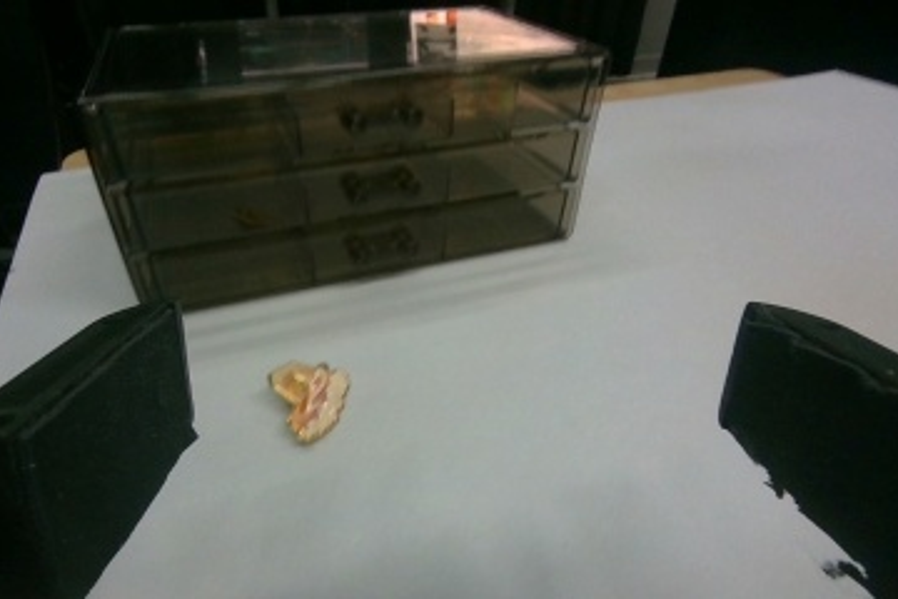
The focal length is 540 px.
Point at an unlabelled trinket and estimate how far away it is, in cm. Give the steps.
Position in the image: (310, 400)
Endpoints: (292, 406), (347, 380)
Apparent size = √((347 - 292)² + (406 - 380)²) = 61 px
Actual size ≈ 2.5 cm
Depth = focal length · actual size / apparent size = 540 · 2.5 / 61 = 22.1 cm
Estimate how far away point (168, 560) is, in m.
0.170
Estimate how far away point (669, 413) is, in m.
0.220
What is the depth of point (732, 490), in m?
0.192
